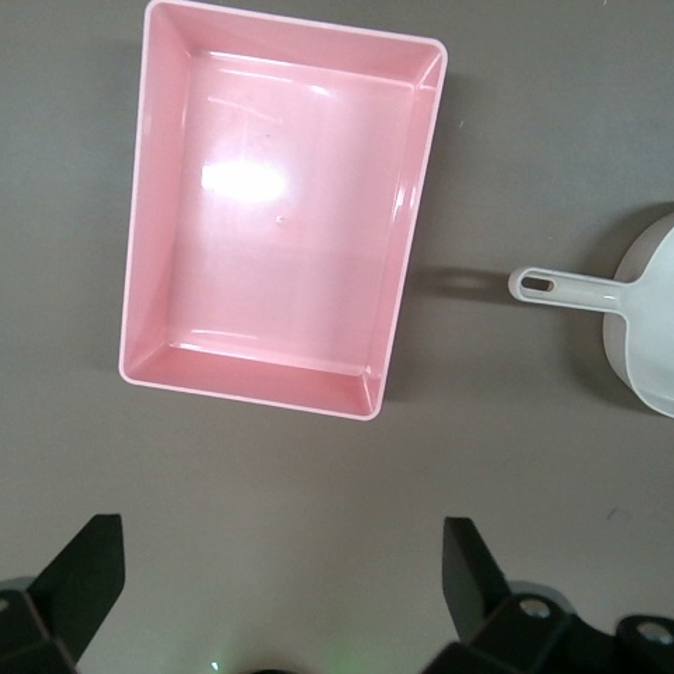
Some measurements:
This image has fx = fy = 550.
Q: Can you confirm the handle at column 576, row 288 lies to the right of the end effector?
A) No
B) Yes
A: B
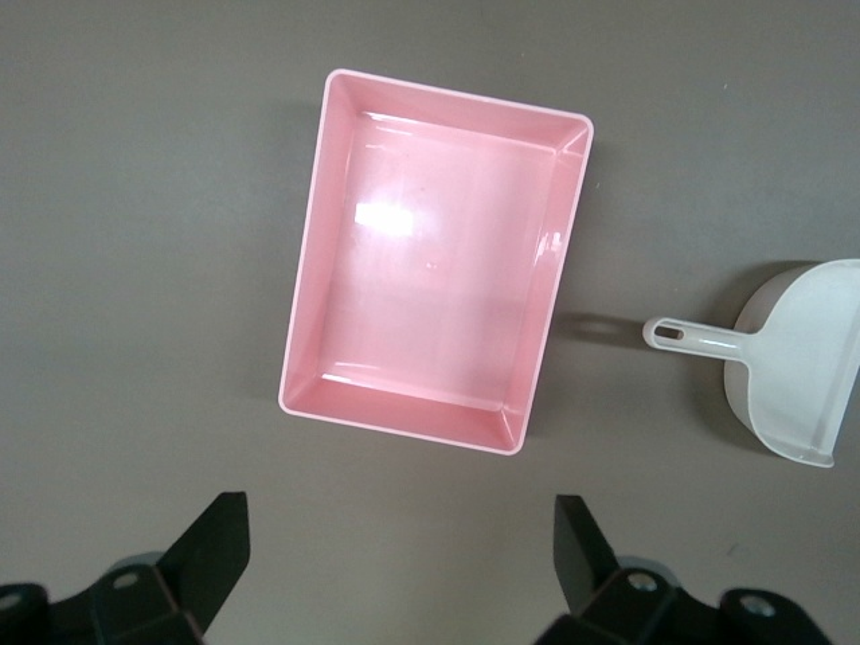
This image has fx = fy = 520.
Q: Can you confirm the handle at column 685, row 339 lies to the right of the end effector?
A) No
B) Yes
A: B
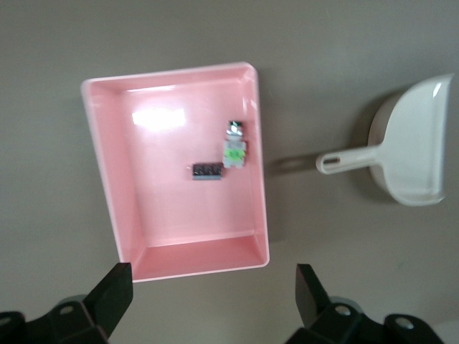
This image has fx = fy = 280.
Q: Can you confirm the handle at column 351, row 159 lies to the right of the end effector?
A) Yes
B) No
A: A
